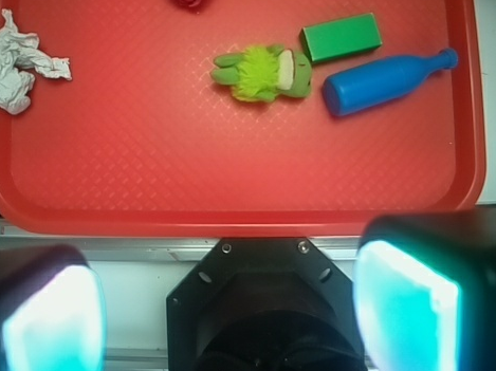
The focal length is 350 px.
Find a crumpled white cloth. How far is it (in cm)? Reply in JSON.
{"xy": [16, 67], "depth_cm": 26.4}
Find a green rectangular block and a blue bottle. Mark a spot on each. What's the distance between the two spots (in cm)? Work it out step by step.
Green rectangular block: at (341, 38), depth ~ 27.3 cm
Blue bottle: at (383, 81), depth ~ 26.2 cm
Difference across the image ~ 4.6 cm
Depth difference = 27.3 - 26.2 = 1.1 cm
Distance = sqrt(difference across the image**2 + depth difference**2) = sqrt(4.6**2 + 1.1**2) = 4.7 cm
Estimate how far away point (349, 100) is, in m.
0.257
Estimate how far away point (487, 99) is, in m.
0.291
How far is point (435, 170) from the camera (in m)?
0.284
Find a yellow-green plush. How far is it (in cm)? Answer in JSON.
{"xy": [263, 74], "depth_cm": 25.4}
